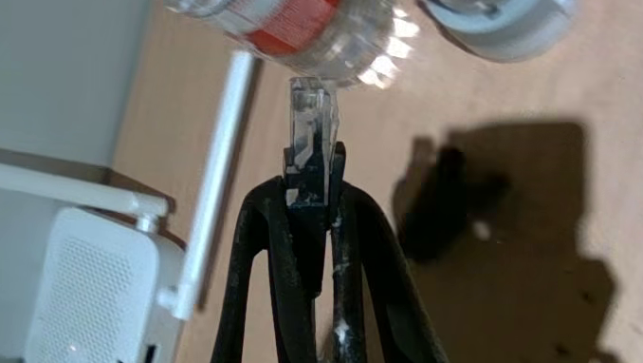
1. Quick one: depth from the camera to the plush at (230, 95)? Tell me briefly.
I can't spot any plush.
